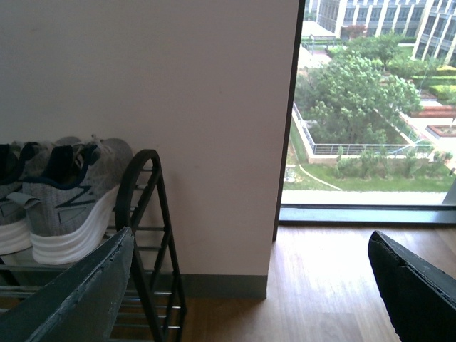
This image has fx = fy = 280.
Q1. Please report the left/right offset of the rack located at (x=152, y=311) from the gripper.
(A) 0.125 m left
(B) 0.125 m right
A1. A

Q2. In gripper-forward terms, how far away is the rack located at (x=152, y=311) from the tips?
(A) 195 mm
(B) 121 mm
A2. A

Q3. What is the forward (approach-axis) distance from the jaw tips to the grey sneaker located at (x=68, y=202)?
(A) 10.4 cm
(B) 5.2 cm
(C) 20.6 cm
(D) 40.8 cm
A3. C

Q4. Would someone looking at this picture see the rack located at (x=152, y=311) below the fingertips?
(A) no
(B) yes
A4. B

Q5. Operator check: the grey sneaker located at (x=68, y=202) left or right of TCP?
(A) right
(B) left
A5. B

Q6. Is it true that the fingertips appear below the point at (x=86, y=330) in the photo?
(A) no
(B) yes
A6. A

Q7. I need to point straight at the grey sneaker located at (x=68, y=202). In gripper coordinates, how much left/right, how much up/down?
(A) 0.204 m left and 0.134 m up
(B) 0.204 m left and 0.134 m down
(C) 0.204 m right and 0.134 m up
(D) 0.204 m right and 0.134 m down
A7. B

